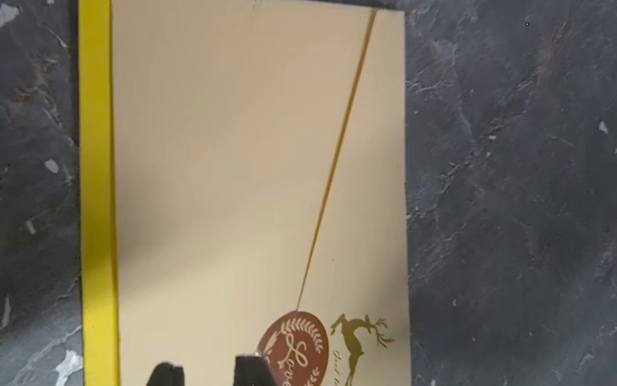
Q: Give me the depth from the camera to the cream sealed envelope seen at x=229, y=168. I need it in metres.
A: around 0.137m
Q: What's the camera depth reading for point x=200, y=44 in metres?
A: around 0.127m
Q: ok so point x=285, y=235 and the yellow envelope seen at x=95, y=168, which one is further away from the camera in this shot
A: point x=285, y=235
